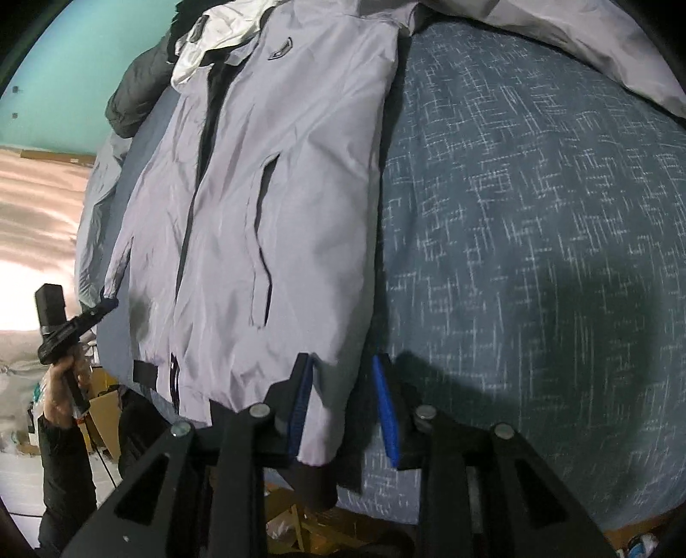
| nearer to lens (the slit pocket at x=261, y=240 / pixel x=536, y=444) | pixel x=536, y=444 |
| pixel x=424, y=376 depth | 127 mm |
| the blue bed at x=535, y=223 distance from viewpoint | 103 mm |
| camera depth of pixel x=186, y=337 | 238 mm |
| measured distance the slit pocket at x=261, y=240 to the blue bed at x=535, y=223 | 181 mm |
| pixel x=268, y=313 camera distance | 167 mm |
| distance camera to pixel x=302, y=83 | 192 mm |
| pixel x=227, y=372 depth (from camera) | 177 mm |
